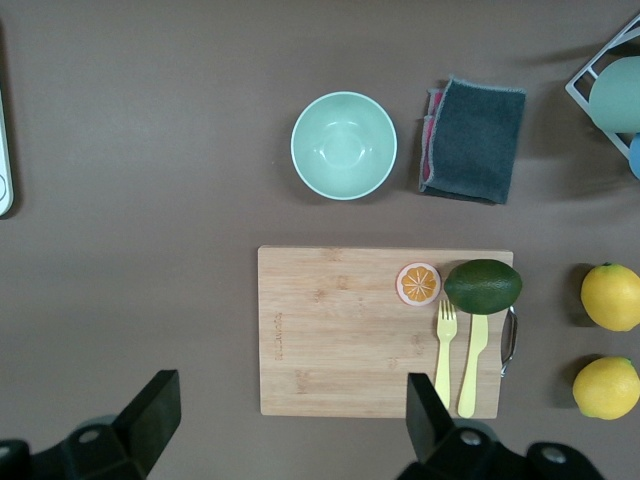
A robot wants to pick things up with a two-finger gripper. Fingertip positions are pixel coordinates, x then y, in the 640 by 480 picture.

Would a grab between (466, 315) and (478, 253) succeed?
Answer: Yes

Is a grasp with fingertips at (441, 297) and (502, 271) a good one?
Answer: No

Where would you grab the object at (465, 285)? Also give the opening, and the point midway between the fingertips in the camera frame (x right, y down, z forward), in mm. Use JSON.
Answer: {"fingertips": [[477, 318], [481, 250]], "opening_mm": 85, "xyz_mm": [191, 53, 470]}

